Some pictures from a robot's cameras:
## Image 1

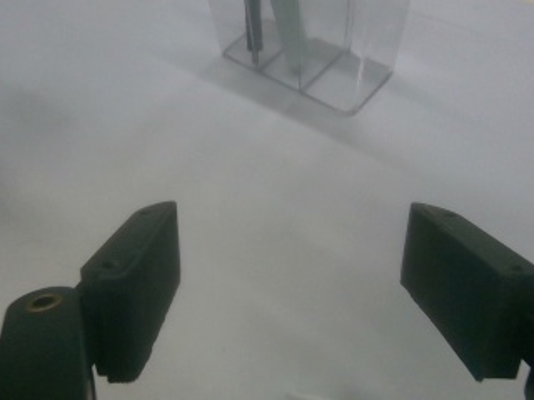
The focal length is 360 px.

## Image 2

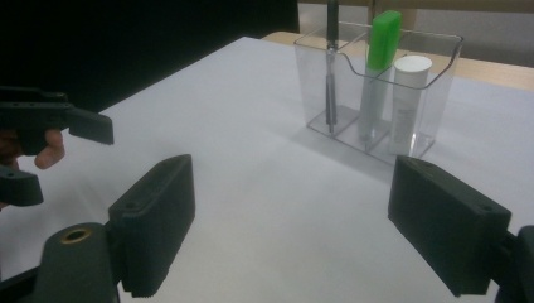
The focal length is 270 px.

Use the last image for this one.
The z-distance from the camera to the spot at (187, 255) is 23 cm.
